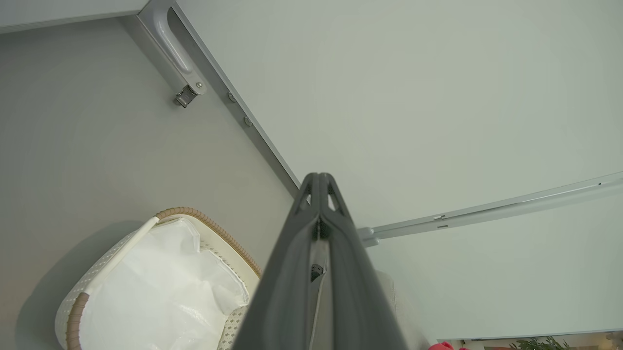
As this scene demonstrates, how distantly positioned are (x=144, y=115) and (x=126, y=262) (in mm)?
318

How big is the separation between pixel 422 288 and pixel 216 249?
98.9cm

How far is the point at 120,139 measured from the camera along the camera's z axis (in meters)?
0.455

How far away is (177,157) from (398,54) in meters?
0.571

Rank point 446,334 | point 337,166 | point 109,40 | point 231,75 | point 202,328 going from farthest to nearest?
point 446,334, point 337,166, point 231,75, point 109,40, point 202,328

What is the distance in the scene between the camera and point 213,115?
691mm

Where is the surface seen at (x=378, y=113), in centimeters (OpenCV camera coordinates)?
(18.0, -14.6, 64.4)

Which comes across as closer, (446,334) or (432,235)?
(432,235)

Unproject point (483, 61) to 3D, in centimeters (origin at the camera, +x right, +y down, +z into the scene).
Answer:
(38.3, -23.5, 52.1)

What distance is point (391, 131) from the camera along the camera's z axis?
668 mm

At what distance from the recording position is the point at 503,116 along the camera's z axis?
58.2cm

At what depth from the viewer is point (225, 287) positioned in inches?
18.89

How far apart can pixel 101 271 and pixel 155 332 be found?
188 mm

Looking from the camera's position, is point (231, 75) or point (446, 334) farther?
point (446, 334)

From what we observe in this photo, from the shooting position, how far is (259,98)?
2.253ft

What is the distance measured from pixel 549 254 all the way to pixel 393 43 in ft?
3.047

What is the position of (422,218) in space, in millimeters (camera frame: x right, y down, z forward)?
(383, 179, 827)

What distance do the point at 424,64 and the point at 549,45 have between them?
0.250m

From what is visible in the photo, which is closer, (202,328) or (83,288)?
(83,288)

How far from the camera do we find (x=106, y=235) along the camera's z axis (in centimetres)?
38.8

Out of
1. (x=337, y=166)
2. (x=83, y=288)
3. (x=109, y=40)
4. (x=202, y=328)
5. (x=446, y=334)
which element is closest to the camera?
(x=83, y=288)

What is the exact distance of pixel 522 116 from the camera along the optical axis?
22.47 inches

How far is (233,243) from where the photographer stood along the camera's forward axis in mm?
430
